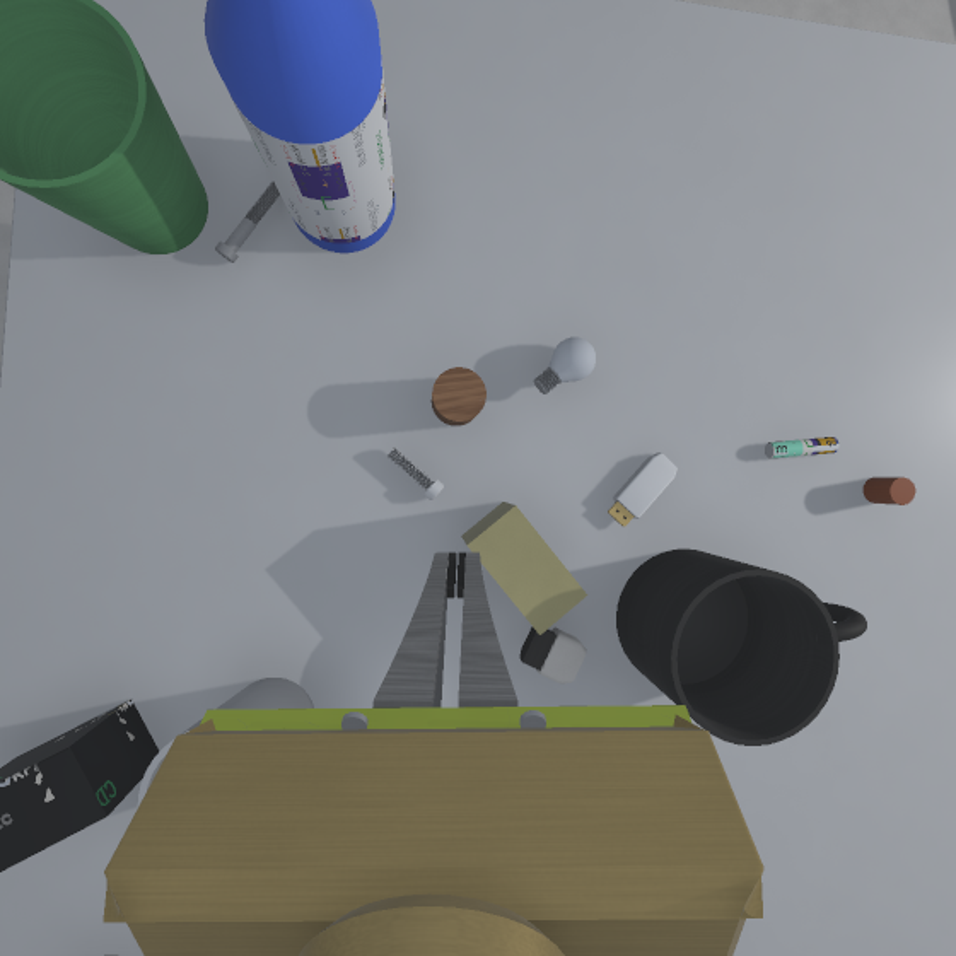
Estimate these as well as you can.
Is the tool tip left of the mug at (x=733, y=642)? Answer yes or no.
Yes.

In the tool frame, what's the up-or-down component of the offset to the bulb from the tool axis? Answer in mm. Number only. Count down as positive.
-3

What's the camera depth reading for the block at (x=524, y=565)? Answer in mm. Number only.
318

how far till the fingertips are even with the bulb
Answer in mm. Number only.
188

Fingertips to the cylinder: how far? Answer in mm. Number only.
166

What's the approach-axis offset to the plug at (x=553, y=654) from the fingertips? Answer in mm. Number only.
114

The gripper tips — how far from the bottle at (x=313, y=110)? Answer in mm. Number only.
174

